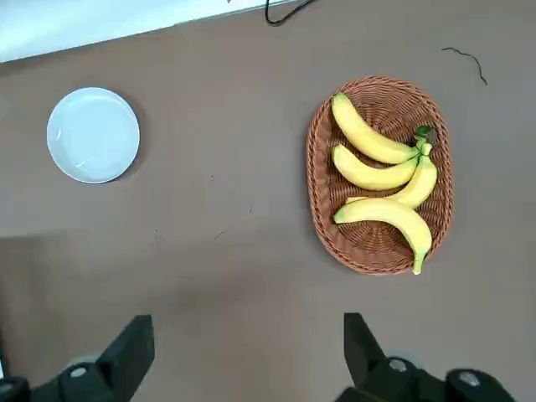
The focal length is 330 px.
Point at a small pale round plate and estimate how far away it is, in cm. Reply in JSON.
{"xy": [93, 134], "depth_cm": 64.5}
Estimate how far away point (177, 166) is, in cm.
64.4
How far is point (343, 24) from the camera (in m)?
0.621
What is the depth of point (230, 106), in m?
0.636
